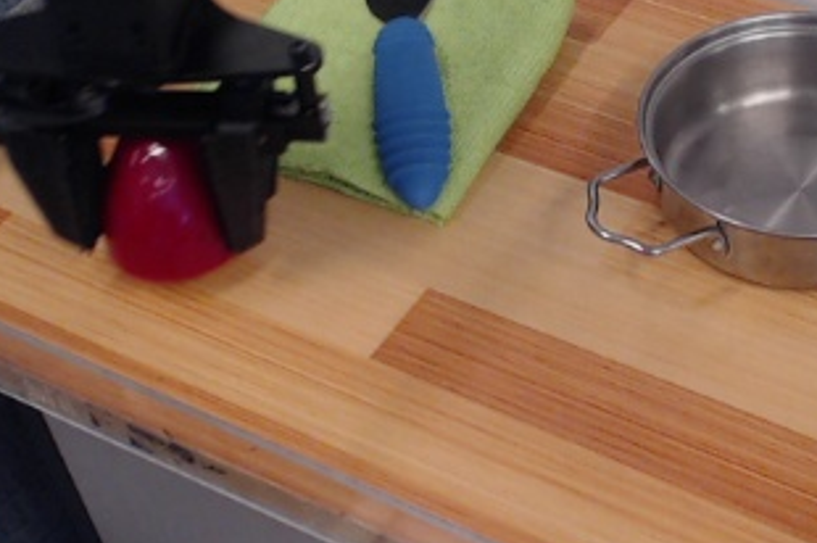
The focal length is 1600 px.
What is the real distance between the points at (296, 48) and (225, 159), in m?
0.04
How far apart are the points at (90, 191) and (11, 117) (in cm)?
4.4
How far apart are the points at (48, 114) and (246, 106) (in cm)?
5.4
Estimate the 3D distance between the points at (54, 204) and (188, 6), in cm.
7.0
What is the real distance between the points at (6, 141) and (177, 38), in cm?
5.6
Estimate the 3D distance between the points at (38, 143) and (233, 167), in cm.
5.2
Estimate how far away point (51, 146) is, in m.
0.44
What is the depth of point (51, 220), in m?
0.46
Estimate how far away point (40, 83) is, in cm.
43.8
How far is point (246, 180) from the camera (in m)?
0.45
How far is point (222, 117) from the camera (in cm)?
43.8
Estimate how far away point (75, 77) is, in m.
0.42
